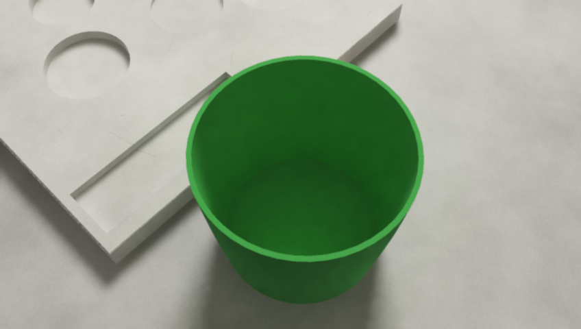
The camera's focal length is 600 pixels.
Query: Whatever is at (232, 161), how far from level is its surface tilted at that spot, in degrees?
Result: 84
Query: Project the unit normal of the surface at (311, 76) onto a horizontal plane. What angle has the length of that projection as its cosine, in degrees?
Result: 3
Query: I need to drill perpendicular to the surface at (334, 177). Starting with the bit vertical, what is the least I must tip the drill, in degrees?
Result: 0
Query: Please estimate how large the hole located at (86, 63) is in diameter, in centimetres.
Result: 5
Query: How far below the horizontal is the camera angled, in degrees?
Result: 61
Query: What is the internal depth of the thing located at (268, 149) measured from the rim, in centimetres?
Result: 7
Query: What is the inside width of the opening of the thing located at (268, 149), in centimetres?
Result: 9
